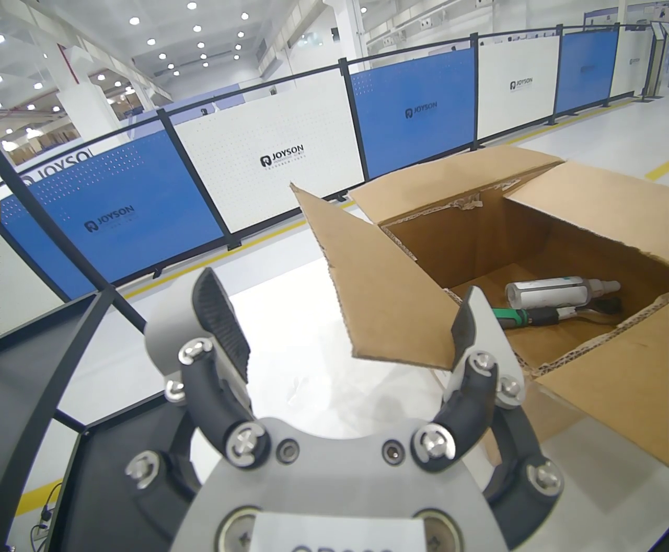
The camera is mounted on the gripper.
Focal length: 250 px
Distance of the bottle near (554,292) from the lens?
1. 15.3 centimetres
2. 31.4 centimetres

2

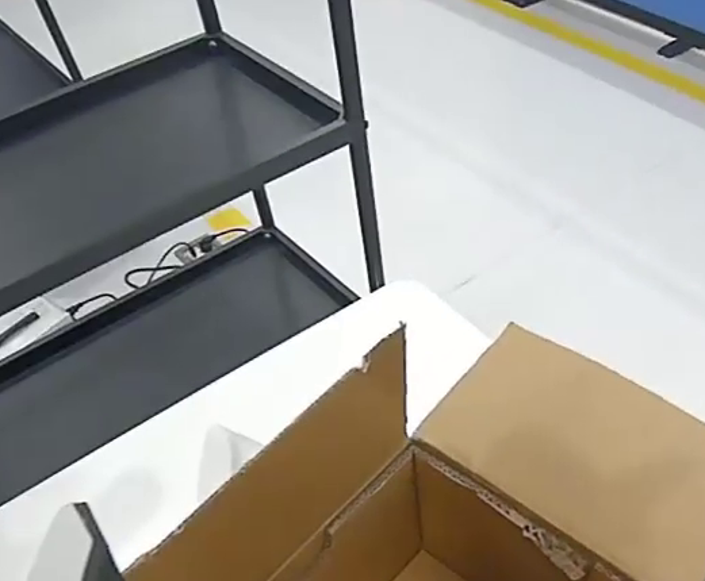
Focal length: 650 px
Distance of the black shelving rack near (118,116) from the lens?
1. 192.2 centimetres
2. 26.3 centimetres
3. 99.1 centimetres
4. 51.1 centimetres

3

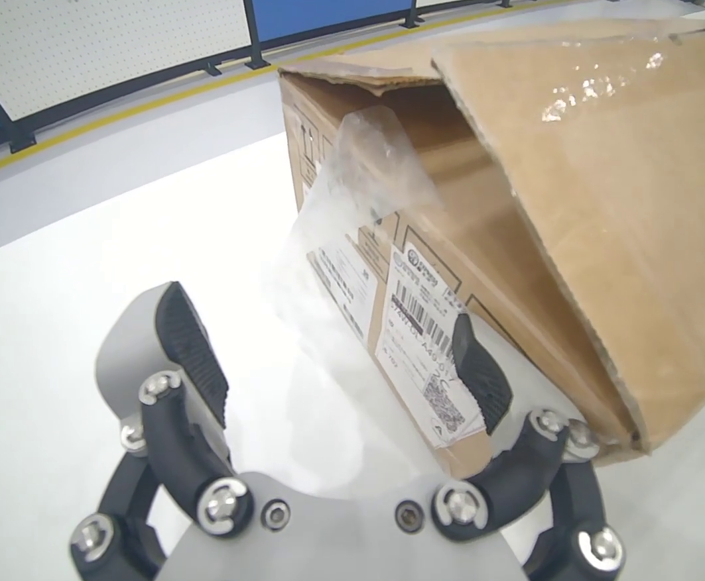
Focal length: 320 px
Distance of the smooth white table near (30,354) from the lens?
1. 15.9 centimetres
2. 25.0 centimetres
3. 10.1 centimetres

2

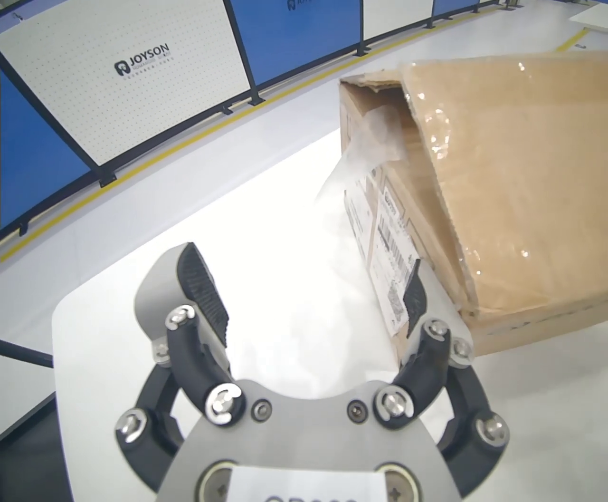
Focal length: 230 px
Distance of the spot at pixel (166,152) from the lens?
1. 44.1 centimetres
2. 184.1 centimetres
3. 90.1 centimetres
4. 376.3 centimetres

2

